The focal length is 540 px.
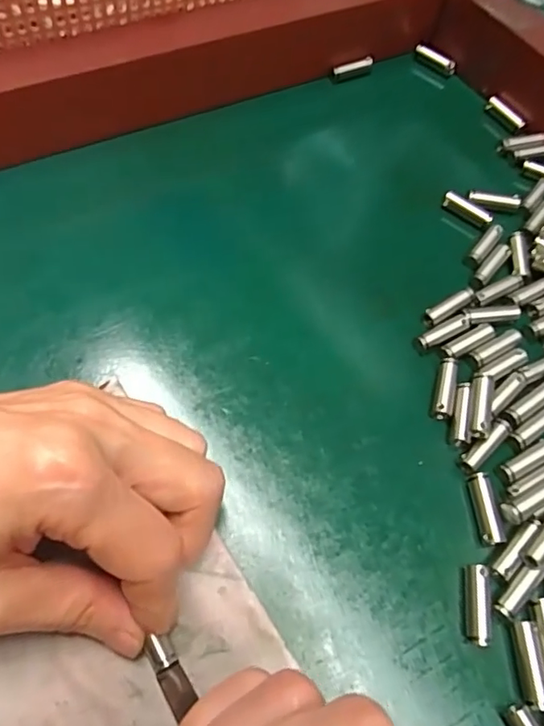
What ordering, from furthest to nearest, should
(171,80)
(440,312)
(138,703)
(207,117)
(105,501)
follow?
(207,117) > (171,80) > (440,312) > (138,703) > (105,501)

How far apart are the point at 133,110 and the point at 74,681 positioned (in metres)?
0.239

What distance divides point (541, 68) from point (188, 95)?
0.180 meters

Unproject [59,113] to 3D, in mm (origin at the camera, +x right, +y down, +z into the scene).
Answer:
(-96, -113, 242)

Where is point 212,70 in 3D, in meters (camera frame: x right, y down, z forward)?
(-0.029, -0.144, 0.263)

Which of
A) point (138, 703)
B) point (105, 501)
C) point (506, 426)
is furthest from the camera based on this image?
point (506, 426)

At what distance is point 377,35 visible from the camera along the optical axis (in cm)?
29.2

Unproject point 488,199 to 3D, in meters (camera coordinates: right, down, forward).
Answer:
(0.105, -0.080, 0.261)

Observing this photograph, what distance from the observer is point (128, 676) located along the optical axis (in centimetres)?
16.4

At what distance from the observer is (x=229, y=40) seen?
255 millimetres

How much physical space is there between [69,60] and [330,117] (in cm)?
15.1

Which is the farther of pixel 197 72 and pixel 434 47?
pixel 434 47

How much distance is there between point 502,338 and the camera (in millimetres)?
225

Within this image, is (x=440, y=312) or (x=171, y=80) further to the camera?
(x=171, y=80)

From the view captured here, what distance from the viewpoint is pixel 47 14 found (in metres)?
0.252

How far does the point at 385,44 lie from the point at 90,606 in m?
0.311

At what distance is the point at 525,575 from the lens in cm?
18.1

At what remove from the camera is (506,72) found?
11.39 inches

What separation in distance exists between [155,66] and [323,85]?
10.0 centimetres

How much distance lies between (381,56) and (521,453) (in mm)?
237

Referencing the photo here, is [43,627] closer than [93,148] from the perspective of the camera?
Yes

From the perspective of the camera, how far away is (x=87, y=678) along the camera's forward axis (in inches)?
6.33

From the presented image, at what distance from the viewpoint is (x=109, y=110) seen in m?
0.254
